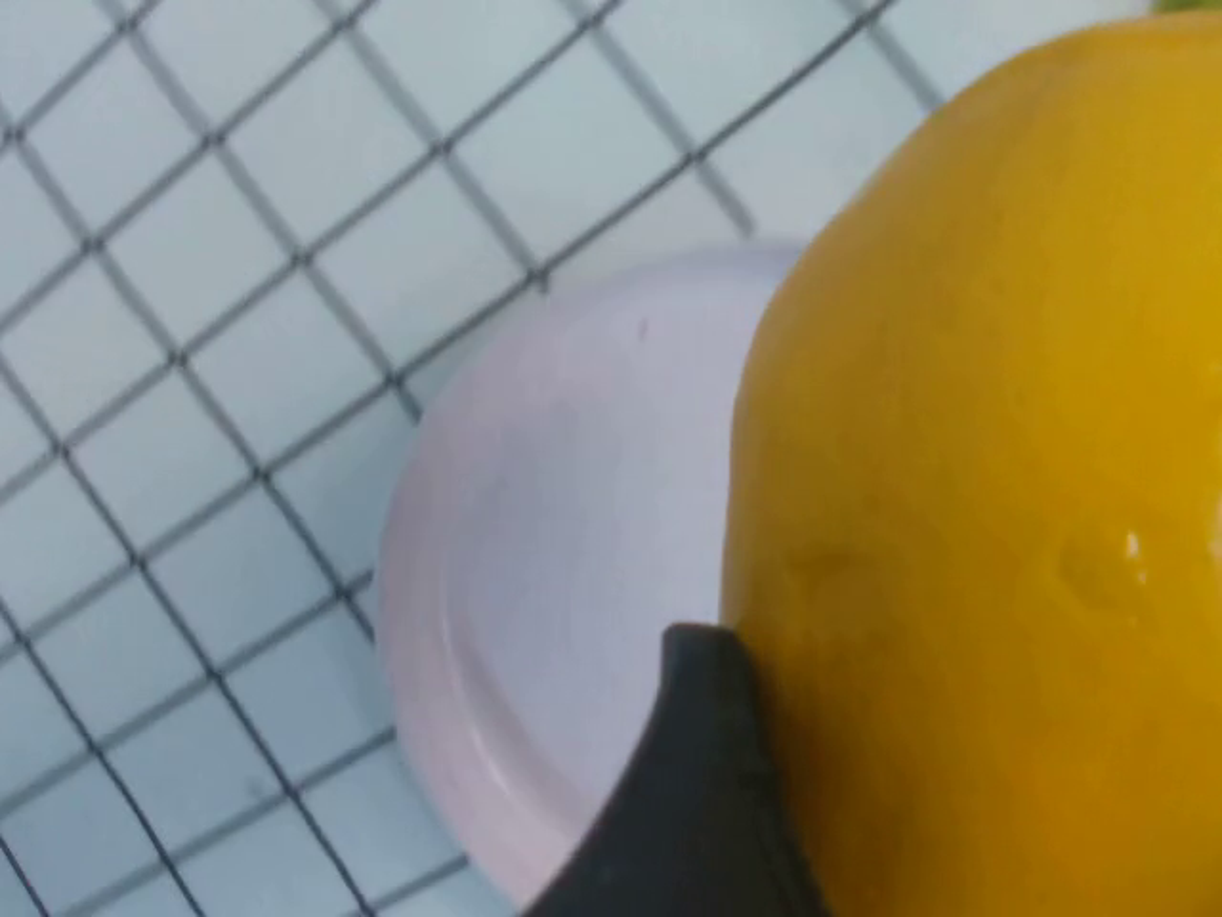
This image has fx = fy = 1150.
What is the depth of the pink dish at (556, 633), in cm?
28.0
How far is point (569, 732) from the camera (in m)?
0.288
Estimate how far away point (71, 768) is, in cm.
34.1
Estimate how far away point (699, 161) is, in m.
0.260
